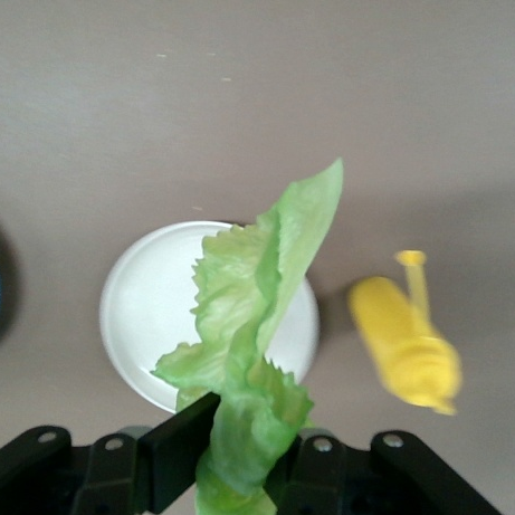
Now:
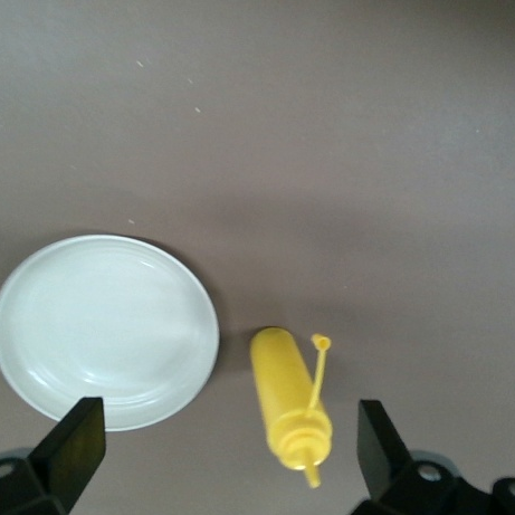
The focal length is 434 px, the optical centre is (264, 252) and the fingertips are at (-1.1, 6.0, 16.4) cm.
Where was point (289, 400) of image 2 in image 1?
[395, 335]
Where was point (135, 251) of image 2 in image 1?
[212, 234]
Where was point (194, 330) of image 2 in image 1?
[289, 302]
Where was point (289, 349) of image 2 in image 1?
[388, 291]
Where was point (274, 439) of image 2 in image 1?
[388, 380]
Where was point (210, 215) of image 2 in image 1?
[273, 179]
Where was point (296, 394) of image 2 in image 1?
[402, 329]
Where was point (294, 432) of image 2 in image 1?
[406, 365]
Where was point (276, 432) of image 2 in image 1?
[388, 372]
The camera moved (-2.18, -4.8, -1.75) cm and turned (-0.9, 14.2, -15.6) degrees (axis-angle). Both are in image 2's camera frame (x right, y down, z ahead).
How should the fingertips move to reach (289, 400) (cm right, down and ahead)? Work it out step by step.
In image 1: (395, 335)
Lens distortion: small
Corrected for the turn = (395, 335) rotated by (0.9, -14.2, 15.6) degrees = (260, 342)
Disparity in y = 342 − 400 = -58 px
Pixels from centre = 342 − 252 = 90 px
Depth = (focal length × move down − pixels from centre × move ahead) ÷ disparity = (434 × (-4.8) − 90 × (-1.75)) ÷ (-58) = (-2083.2 − (-157.5)) ÷ (-58) = -1925.7 ÷ (-58) = 33.2 cm
Right of the camera = (x − centre x) × depth ÷ focal length = (289 − 264) × 33.2 ÷ 434 = 1.9 cm
Down from the camera = (y − centre y) × depth ÷ focal length = (400 − 252) × 33.2 ÷ 434 = 11.3 cm
From the fingertips = (right, down, depth) − fingertips = (1.9, 11.3, 33.2) − (-1.1, 6.0, 16.4) = (3.0, 5.3, 16.8) cm
Between the fingers? no
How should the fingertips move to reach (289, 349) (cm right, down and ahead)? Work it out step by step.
In image 1: (388, 291)
Lens distortion: small
Corrected for the turn = (388, 291) rotated by (0.9, -14.2, 15.6) degrees = (265, 299)
Disparity in y = 299 − 349 = -50 px
Pixels from centre = 299 − 252 = 47 px
Depth = (focal length × move down − pixels from centre × move ahead) ÷ disparity = (434 × (-4.8) − 47 × (-1.75)) ÷ (-50) = (-2083.2 − (-82.25)) ÷ (-50) = -2000.95 ÷ (-50) = 40.0 cm
Right of the camera = (x − centre x) × depth ÷ focal length = (289 − 264) × 40.0 ÷ 434 = 2.3 cm
Down from the camera = (y − centre y) × depth ÷ focal length = (349 − 252) × 40.0 ÷ 434 = 8.9 cm
From the fingertips = (right, down, depth) − fingertips = (2.3, 8.9, 40.0) − (-1.1, 6.0, 16.4) = (3.4, 2.9, 23.6) cm
Between the fingers? no
